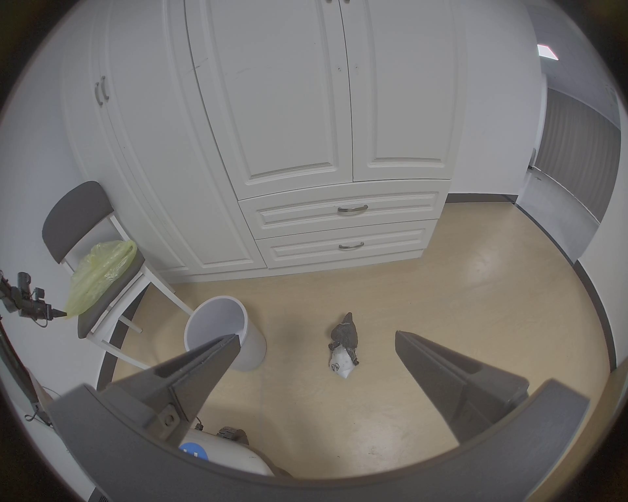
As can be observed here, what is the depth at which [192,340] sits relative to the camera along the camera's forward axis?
0.436m

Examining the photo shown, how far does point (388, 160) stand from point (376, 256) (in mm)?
453

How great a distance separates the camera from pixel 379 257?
31.52 inches

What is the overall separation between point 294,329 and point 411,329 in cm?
47.6

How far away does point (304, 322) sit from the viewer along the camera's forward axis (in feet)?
2.209

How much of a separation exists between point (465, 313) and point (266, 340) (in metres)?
0.870

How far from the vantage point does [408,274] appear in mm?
766

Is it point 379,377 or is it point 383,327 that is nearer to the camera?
point 379,377

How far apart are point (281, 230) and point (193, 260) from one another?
1.669 feet

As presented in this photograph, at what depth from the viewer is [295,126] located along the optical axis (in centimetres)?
40.3

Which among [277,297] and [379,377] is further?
[277,297]

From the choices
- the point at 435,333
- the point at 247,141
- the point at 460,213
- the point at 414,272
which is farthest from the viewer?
the point at 460,213

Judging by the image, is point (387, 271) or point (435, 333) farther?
point (387, 271)

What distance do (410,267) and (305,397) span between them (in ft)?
2.440

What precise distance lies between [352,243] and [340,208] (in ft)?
0.637

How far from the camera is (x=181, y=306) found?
1.935 ft

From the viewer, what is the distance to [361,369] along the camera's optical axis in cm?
51.1

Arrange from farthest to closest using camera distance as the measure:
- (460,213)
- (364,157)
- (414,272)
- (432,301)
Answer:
(460,213), (414,272), (432,301), (364,157)

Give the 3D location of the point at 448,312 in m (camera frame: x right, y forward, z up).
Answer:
(0.585, 0.591, -0.264)

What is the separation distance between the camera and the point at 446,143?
415 millimetres

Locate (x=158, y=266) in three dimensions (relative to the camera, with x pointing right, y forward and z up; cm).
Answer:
(-90.3, 76.9, -8.6)

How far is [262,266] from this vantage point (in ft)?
2.617

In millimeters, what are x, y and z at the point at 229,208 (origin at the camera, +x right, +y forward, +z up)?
(-306, 568, 158)
